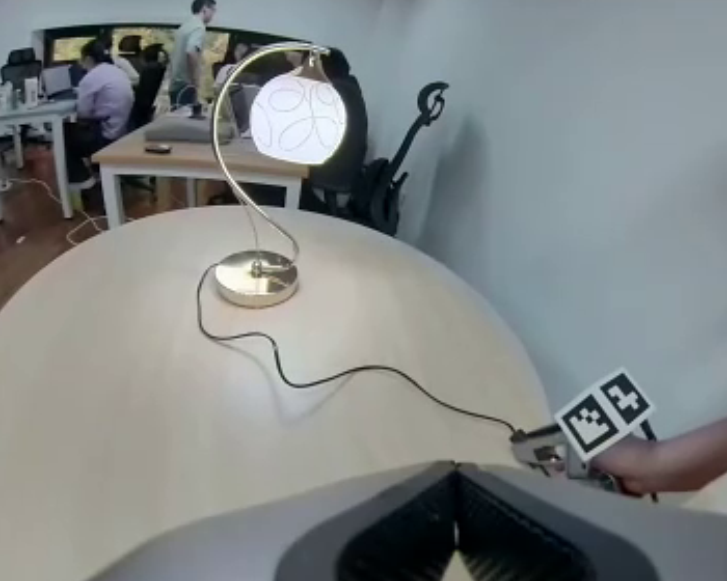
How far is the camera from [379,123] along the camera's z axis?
3064 millimetres

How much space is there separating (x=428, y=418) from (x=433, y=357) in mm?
126

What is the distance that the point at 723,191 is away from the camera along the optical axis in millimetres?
369

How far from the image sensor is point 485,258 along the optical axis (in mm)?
1230

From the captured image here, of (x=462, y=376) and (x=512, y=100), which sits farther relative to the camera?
(x=512, y=100)

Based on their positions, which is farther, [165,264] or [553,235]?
[553,235]

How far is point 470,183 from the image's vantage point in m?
1.38

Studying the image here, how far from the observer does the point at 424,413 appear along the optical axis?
43.1 centimetres

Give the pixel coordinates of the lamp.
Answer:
[295, 117]

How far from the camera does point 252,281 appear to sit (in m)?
0.58

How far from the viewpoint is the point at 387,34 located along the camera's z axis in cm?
309.3

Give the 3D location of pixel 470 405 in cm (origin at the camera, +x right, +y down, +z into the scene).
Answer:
(16.3, 18.3, 45.2)

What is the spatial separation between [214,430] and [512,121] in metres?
1.36

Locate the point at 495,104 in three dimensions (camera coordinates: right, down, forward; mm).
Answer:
(539, -846, 1208)

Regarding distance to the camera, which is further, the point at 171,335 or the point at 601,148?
the point at 601,148

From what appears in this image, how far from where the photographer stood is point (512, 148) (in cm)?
108.9

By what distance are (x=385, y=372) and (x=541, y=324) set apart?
2.220ft

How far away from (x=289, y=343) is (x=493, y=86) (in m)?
1.43
